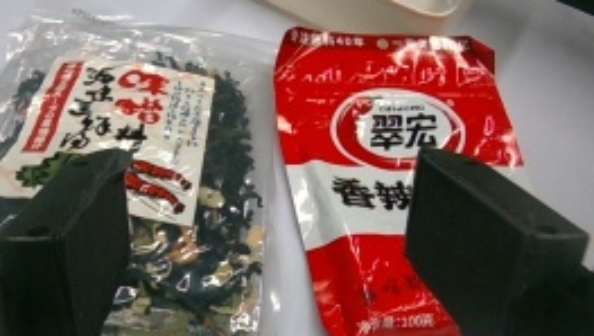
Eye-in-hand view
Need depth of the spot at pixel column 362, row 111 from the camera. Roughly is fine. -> 33 centimetres
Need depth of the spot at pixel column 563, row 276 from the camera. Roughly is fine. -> 8 centimetres
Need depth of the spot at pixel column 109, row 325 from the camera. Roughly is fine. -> 19 centimetres
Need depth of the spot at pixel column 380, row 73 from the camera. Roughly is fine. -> 34 centimetres
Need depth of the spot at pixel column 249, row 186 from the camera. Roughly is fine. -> 26 centimetres
